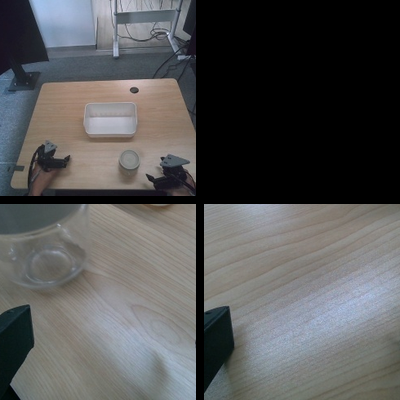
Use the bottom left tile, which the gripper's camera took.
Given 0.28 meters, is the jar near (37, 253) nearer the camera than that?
yes
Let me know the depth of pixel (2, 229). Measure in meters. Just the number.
0.091
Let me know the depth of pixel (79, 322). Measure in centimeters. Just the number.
14.1
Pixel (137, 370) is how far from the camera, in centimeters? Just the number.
12.3
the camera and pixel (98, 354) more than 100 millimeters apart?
yes
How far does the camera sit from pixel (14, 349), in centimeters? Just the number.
7.3
